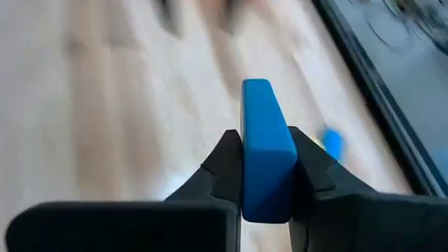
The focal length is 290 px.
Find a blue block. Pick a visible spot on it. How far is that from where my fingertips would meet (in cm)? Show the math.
Where the fingertips would meet: at (255, 143), depth ≈ 10.9 cm
Blue block: at (267, 146), depth ≈ 8.1 cm
Forward = object depth - fingertip depth = 8.1 - 10.9 = -2.8 cm
Right of the fingertips ≈ 0.1 cm
Down from the fingertips ≈ -0.4 cm
Straight-line distance = sqrt(forward^2 + right^2 + down^2) = sqrt((-2.8)^2 + 0.1^2 + (-0.4)^2) = 2.8 cm
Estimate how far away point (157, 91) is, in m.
0.331
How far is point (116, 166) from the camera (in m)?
0.274
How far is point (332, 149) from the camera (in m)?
0.358
